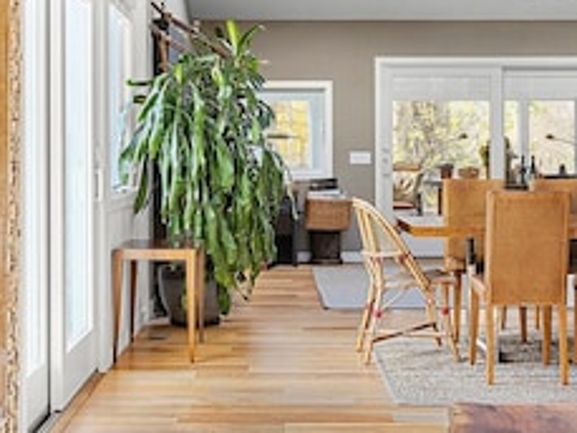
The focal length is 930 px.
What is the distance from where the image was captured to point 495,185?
538cm

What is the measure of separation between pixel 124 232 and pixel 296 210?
13.2 feet

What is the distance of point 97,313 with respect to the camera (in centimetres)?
469

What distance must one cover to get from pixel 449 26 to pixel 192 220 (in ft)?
17.2

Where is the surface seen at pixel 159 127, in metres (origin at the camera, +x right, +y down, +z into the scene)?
(-0.70, -0.49, 5.07)

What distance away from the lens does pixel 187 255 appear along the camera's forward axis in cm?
503

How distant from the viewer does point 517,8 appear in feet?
29.4

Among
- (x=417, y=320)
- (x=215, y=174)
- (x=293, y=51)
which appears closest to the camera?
(x=215, y=174)

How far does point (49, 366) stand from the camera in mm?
3852

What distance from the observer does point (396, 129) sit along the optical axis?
31.5 feet

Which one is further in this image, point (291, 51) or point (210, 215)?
point (291, 51)

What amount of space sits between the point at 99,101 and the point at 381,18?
5.32 metres

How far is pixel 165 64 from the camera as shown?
6176mm

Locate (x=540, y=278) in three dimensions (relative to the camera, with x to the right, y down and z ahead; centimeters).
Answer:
(120, 29, 440)

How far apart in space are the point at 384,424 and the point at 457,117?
626 cm

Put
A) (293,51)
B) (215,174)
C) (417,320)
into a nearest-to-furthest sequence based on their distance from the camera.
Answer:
(215,174)
(417,320)
(293,51)

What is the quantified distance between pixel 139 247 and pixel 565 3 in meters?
5.49

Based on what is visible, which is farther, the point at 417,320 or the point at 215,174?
the point at 417,320

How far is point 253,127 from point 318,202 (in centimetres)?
383

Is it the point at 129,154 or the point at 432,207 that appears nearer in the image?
the point at 129,154

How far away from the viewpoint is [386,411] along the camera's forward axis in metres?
3.95

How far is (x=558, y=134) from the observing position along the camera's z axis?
31.8 feet

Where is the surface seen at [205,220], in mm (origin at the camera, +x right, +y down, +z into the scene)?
(-457, 16, 5148)
